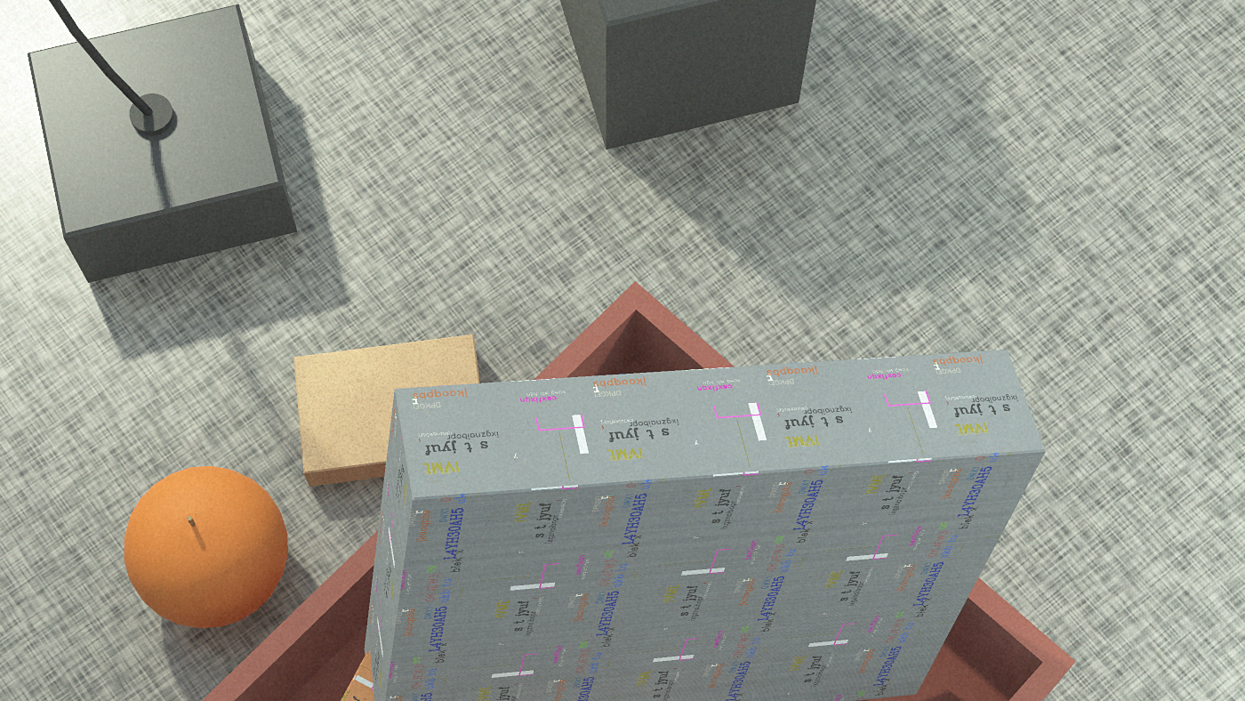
Less than 700 millimeters from the camera: is that where the box at pixel (363, 400) is?
[A] Yes [B] No
Answer: [B]
In this picture, how far from the camera is the spot at (742, 179)?
[A] 542 millimeters [B] 1241 millimeters [C] 821 millimeters
Answer: [B]
Where along the depth axis is the spot at (249, 577), counting from the camera?
[A] 1086 millimeters [B] 3304 millimeters [C] 1894 millimeters [D] 5764 millimeters
Answer: [A]
Depth to the spot at (249, 697), please.
[A] 3306 millimeters [B] 1875 millimeters [C] 1063 millimeters [D] 603 millimeters
Answer: [C]
Depth to the spot at (236, 504), please.
[A] 563 millimeters [B] 1089 millimeters
Answer: [B]
Checking: how far is the spot at (850, 348) from my camera right now?
[A] 556 millimeters [B] 119 millimeters [C] 258 millimeters [D] 1202 millimeters
Answer: [D]
Depth estimate for the spot at (879, 672), please.
[A] 1545 millimeters [B] 3388 millimeters [C] 2288 millimeters [D] 1043 millimeters
Answer: [D]
How far does the spot at (557, 136) sit from the box at pixel (363, 400)?
[A] 295 millimeters [B] 205 millimeters [C] 99 millimeters [D] 142 millimeters
Answer: [B]
